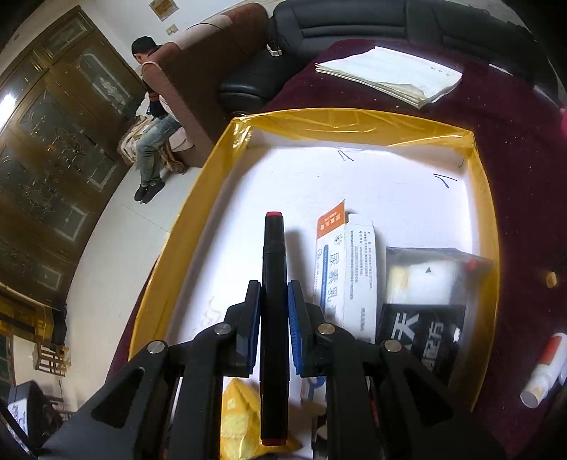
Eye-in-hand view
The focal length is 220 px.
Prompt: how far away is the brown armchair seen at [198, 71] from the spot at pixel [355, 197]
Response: roughly 112 centimeters

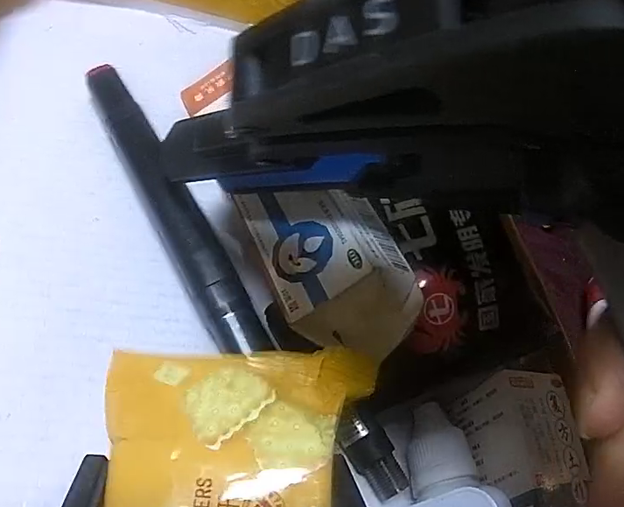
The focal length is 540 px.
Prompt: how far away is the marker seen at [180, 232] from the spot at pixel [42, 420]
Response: roughly 7 centimeters

